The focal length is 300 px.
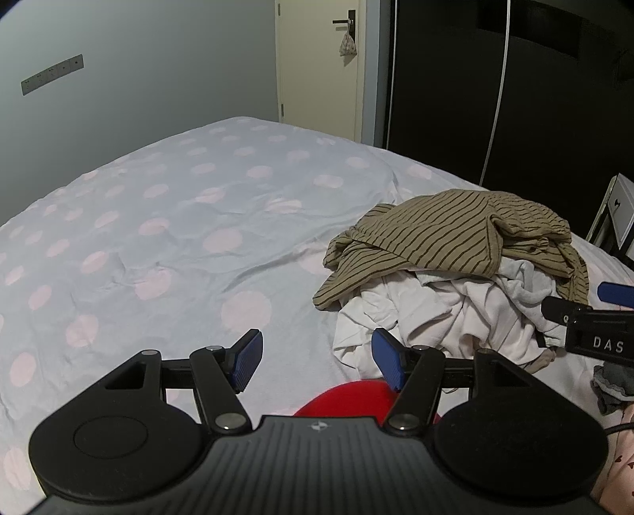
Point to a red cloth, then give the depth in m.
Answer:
(349, 398), 0.187 m

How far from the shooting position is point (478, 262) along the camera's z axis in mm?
296

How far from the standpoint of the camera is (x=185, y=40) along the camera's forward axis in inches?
54.14

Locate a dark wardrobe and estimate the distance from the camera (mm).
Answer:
[515,79], 1039 mm

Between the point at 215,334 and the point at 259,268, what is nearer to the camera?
the point at 215,334

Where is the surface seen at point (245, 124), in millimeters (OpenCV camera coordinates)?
(-300, -572, 1095)

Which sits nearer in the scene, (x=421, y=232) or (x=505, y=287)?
(x=505, y=287)

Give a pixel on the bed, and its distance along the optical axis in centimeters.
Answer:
(167,222), 54.9 centimeters

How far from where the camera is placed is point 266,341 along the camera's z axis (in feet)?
1.17

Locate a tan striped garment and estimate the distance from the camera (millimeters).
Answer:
(452, 234), 333 millimeters

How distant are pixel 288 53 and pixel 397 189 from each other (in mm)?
1941

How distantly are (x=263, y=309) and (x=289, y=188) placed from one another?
347 mm

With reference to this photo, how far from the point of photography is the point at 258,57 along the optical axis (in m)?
1.84

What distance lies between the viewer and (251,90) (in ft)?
6.46

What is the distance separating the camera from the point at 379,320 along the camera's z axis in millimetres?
336

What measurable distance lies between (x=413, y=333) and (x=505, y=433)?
260mm

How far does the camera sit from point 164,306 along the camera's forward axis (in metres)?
0.39

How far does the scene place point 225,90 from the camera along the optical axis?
71.08 inches

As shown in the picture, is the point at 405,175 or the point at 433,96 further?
the point at 433,96

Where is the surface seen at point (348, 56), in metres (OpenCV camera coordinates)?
(0.199, -1.365, 1.596)

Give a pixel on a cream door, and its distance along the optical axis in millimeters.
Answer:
(317,67), 1803 millimeters

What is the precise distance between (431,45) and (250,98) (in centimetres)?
139.6
